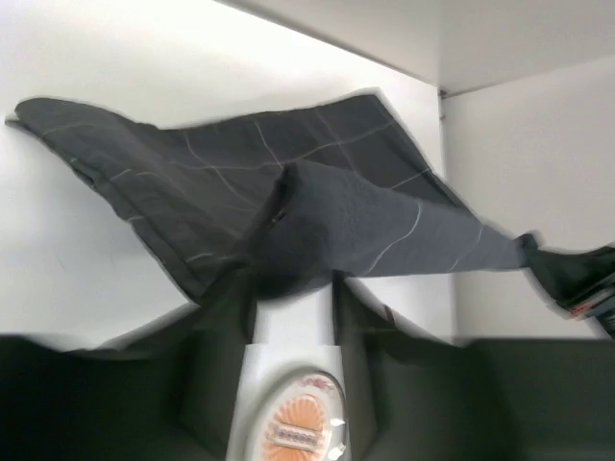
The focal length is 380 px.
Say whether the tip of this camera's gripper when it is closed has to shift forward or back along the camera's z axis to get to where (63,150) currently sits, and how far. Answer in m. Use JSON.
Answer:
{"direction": "forward", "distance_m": 0.156}

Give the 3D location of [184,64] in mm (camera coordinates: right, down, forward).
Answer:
(-142, -195, 432)

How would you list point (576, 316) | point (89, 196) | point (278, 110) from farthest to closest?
1. point (278, 110)
2. point (576, 316)
3. point (89, 196)

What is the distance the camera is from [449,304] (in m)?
0.877

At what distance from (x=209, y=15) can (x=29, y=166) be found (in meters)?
0.273

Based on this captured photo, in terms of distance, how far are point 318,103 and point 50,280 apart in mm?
428

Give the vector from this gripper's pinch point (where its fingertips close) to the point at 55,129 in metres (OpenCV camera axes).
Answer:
(-0.206, -0.105, 0.164)

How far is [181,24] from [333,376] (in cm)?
53.0

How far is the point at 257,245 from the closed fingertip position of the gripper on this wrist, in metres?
0.029

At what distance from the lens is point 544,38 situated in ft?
2.072

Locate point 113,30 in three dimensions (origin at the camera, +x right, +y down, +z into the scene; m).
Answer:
(-0.197, -0.208, 0.380)

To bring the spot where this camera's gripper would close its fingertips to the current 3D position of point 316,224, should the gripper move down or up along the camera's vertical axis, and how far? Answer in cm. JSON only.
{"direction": "up", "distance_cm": 2.1}

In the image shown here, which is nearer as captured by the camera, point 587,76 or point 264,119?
point 264,119

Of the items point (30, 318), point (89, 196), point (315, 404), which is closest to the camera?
point (30, 318)

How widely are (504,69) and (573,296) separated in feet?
1.776

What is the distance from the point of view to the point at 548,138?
78.5 centimetres

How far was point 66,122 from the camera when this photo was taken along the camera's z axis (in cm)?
31.9

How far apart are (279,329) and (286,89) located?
34.0 centimetres

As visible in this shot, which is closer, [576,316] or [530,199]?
[576,316]

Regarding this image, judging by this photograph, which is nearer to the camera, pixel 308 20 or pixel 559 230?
pixel 308 20

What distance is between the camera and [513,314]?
0.861 m

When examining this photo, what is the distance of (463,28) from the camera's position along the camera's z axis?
58.5 cm

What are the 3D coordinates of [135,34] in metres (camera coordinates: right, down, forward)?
(-0.182, -0.211, 0.394)

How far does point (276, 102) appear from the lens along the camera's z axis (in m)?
0.526

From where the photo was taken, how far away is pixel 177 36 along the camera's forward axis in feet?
1.401

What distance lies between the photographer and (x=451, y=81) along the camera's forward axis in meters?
0.832

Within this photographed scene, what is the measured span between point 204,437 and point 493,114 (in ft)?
3.129
